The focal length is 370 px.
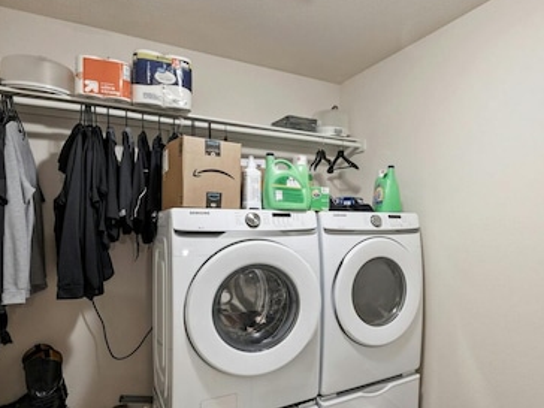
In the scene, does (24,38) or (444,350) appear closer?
(444,350)

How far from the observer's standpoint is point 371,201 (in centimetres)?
251

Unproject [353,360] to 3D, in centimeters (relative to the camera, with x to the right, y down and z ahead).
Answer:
(42, 80, 179)

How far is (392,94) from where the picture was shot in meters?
2.42

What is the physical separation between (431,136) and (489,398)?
1448mm

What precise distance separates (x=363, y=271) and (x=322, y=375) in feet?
1.86

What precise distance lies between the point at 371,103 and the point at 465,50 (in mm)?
844

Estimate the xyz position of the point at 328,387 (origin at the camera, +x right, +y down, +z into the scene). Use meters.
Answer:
(0.28, 0.90, 1.74)

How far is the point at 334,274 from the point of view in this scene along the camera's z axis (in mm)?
1763

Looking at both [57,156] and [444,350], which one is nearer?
[444,350]

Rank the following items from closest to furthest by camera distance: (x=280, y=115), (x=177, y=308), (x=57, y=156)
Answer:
1. (x=177, y=308)
2. (x=57, y=156)
3. (x=280, y=115)

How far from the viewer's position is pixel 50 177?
7.68ft

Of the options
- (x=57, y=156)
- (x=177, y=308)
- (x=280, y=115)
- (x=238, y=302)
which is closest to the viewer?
(x=177, y=308)

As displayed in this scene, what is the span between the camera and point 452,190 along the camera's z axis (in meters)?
1.89

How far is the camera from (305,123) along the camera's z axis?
2502 millimetres

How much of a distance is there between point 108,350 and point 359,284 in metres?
1.52

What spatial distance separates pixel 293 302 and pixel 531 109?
1405 millimetres

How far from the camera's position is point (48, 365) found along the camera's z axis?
2131 millimetres

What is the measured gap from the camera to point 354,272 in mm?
1786

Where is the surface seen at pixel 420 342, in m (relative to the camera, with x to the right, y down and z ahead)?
(0.87, 0.81, 1.98)

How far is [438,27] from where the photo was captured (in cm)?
203

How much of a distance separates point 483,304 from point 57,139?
243 centimetres

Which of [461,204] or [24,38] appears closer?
[461,204]
